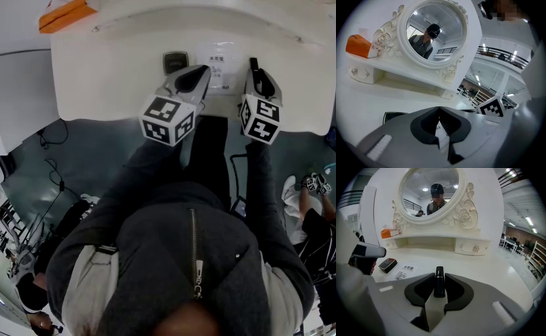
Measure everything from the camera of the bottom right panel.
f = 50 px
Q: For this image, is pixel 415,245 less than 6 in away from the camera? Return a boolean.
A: false
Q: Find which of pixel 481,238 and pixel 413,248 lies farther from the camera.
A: pixel 413,248
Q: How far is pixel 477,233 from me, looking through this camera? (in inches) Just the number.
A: 10.3
